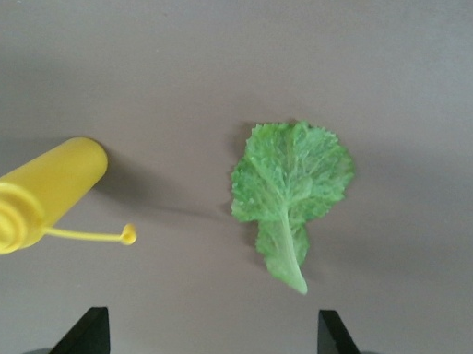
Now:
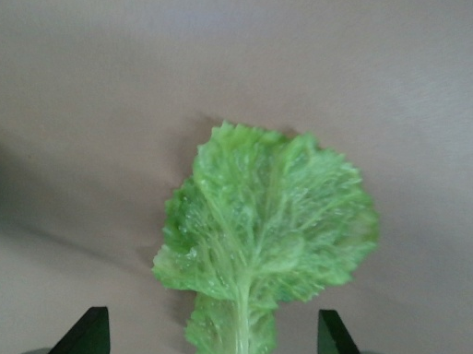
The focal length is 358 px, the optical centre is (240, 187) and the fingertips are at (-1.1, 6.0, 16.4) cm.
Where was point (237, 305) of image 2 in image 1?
[282, 223]
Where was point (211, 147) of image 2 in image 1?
[253, 139]
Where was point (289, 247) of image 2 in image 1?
[305, 184]
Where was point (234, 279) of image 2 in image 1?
[278, 209]
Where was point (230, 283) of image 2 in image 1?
[277, 211]
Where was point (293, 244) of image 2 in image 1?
[307, 182]
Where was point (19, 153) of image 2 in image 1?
[145, 164]
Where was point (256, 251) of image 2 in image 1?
[287, 190]
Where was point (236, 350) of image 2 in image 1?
[287, 248]
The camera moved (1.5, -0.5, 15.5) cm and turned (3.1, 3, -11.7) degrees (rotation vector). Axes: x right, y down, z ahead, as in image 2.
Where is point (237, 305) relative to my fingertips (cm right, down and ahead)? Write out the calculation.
Same point in image 1: (282, 223)
Lens distortion: small
Corrected for the turn = (282, 223) rotated by (-3.1, -3, 11.7) degrees = (253, 248)
Shift in y = 248 - 305 = -57 px
Pixels from centre = 248 - 187 = 61 px
Depth = (focal length * move down - pixels from centre * move ahead) / shift = (358 * (-0.5) - 61 * 15.5) / (-57) = (-179 - 945.5) / (-57) = -1124.5 / (-57) = 19.7 cm
Right of the camera = (x - centre x) * depth / focal length = (237 - 240) * 19.7 / 358 = -0.2 cm
Down from the camera = (y - centre y) * depth / focal length = (305 - 187) * 19.7 / 358 = 6.5 cm
From the fingertips = (right, down, depth) - fingertips = (-0.2, 6.5, 19.7) - (-1.1, 6.0, 16.4) = (0.9, 0.5, 3.3) cm
Would closing now pinch that exact spot? no
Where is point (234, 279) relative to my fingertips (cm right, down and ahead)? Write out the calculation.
Same point in image 1: (278, 209)
Lens distortion: small
Corrected for the turn = (278, 209) rotated by (-3.1, -3, 11.7) degrees = (252, 234)
Shift in y = 234 - 279 = -45 px
Pixels from centre = 234 - 187 = 47 px
Depth = (focal length * move down - pixels from centre * move ahead) / shift = (358 * (-0.5) - 47 * 15.5) / (-45) = (-179 - 728.5) / (-45) = -907.5 / (-45) = 20.2 cm
Right of the camera = (x - centre x) * depth / focal length = (234 - 240) * 20.2 / 358 = -0.3 cm
Down from the camera = (y - centre y) * depth / focal length = (279 - 187) * 20.2 / 358 = 5.2 cm
From the fingertips = (right, down, depth) - fingertips = (-0.3, 5.2, 20.2) - (-1.1, 6.0, 16.4) = (0.8, -0.8, 3.8) cm
Would closing now pinch that exact spot? no
